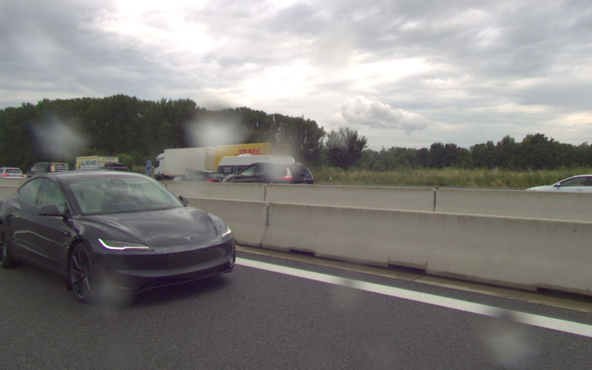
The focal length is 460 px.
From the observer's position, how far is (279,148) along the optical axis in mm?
37458

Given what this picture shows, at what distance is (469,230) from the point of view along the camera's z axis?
592cm

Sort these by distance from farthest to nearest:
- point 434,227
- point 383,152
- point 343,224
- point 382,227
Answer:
point 383,152 > point 343,224 > point 382,227 > point 434,227

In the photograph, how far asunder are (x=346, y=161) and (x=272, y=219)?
6210 cm

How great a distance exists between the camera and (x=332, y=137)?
234ft

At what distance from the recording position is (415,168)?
7231 cm

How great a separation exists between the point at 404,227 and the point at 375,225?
481mm

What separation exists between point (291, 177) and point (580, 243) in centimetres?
1267

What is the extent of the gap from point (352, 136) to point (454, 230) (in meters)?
65.3

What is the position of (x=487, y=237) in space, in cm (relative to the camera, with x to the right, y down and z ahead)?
(241, 64, 575)

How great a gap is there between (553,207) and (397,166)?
60.6 metres

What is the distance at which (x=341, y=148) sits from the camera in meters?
69.8

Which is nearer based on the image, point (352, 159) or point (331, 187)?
point (331, 187)

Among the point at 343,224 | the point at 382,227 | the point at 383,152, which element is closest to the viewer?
the point at 382,227

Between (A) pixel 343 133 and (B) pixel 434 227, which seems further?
(A) pixel 343 133

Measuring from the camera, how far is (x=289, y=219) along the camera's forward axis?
8.19 meters

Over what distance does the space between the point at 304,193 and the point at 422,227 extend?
7675 mm

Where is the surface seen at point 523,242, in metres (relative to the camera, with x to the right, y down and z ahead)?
(2.72, 0.66, 5.44)

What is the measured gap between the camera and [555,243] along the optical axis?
5.23 meters

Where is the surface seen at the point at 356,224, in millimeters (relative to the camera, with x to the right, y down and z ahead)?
(953, 590, 7184)

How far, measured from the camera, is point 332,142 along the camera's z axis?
2817 inches

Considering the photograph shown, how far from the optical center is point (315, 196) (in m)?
13.6

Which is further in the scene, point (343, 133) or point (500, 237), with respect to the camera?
point (343, 133)
